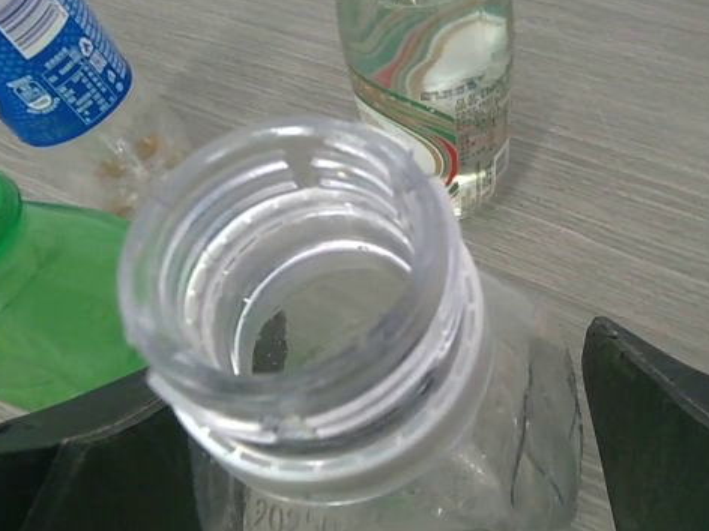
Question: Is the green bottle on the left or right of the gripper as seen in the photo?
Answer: Left

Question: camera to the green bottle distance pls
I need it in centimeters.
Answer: Approx. 14.1 centimetres

